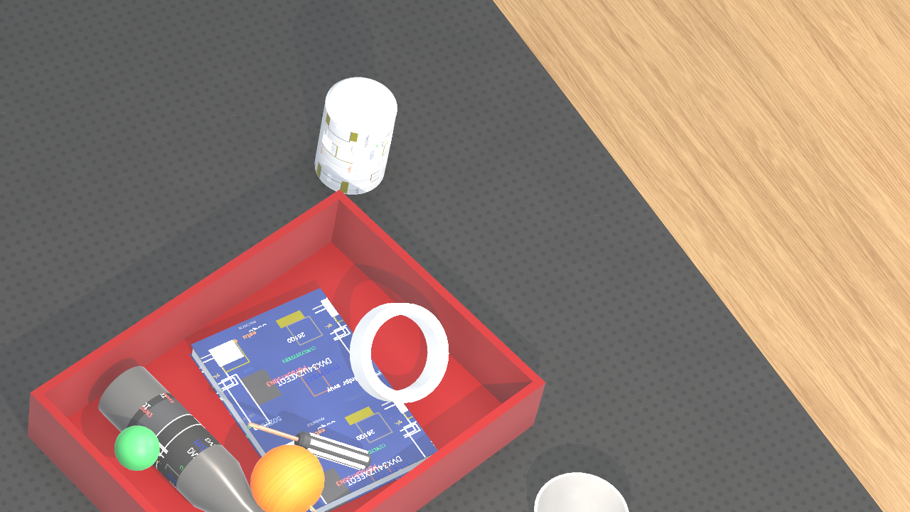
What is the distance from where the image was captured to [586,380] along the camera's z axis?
124.77 inches

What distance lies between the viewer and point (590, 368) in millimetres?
3179

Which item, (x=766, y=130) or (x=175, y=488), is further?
(x=766, y=130)

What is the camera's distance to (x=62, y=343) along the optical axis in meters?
3.105

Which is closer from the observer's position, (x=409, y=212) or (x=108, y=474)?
(x=108, y=474)

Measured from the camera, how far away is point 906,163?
4.397 meters

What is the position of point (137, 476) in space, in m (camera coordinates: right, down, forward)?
(-0.306, 0.213, 3.022)

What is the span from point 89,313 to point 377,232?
298 millimetres

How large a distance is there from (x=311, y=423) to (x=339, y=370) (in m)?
0.070

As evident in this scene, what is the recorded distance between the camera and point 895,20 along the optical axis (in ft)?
14.952

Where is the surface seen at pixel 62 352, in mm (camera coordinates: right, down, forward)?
(-387, 95, 3099)

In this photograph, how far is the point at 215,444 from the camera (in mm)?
2992

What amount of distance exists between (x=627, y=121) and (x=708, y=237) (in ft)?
0.713

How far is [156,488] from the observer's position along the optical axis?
118.78 inches

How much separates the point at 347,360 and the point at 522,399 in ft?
0.615

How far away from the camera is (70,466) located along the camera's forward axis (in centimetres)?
299.4

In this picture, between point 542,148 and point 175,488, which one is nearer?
point 175,488
